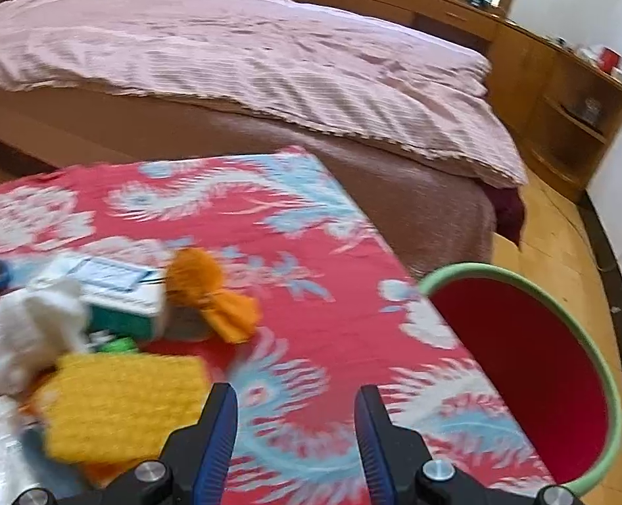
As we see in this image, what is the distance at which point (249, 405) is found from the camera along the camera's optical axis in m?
0.210

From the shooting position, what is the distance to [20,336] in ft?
0.549

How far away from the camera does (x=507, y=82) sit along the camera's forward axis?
2.400 m

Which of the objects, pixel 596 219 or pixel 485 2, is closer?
pixel 596 219

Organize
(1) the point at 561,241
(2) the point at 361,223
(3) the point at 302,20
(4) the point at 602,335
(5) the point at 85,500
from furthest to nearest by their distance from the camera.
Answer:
(1) the point at 561,241 → (3) the point at 302,20 → (4) the point at 602,335 → (2) the point at 361,223 → (5) the point at 85,500

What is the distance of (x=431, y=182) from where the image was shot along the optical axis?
714 millimetres

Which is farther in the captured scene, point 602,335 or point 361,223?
point 602,335

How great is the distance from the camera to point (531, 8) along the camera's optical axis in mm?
2394

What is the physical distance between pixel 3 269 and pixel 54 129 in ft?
2.998

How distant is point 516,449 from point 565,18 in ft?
11.203

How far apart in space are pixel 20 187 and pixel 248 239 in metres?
0.235

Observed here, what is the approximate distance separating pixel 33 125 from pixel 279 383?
115.9cm

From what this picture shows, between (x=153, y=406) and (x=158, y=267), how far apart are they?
5.05 inches

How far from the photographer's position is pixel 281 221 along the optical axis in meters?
0.343

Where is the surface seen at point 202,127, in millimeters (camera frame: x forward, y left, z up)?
(775, 217, 258)

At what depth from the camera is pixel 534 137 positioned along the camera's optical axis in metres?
2.308

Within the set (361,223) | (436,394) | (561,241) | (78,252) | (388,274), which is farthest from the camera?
(561,241)

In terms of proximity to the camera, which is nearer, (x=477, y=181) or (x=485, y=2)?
(x=477, y=181)

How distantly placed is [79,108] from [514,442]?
1.073 m

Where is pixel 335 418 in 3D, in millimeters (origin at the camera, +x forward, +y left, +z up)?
(215, -14, -93)

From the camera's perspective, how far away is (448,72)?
1168 millimetres

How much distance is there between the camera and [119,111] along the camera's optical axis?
0.817 meters

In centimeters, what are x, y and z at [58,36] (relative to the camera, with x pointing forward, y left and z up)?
(93.6, 76.0, 68.9)
